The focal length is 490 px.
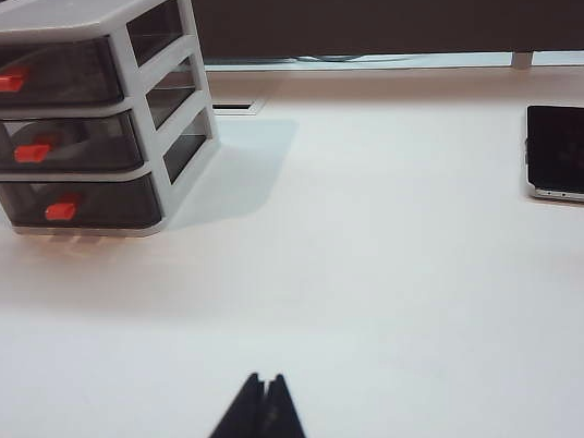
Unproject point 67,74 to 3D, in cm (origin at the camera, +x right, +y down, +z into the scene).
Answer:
(-14.2, -9.2, 31.9)

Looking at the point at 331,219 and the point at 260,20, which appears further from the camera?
the point at 260,20

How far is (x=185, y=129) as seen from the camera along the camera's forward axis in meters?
0.453

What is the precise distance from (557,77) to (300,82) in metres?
0.317

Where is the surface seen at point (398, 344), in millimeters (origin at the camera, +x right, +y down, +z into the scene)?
(59, 70, 277)

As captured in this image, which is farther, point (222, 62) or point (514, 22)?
point (222, 62)

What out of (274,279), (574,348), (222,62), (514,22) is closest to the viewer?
(574,348)

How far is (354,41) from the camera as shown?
2.081 feet

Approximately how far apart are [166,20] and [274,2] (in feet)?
0.843

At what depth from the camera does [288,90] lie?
628 mm

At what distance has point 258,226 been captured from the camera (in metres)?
0.387

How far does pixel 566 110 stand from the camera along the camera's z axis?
0.482 metres

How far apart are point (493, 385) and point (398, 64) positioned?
0.518m

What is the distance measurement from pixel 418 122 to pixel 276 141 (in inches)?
5.99

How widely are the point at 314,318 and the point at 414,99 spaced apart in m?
0.358

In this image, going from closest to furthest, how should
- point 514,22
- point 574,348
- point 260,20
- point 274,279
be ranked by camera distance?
point 574,348, point 274,279, point 514,22, point 260,20

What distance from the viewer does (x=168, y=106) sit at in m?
0.420

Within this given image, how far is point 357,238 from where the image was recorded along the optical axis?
0.361m

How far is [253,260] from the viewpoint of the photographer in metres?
0.352

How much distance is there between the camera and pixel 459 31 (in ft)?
1.948

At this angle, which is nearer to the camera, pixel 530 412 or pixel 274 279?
pixel 530 412

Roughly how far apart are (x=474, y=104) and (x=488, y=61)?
0.484 feet

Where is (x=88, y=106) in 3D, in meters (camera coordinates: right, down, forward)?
(-0.132, -0.074, 0.329)
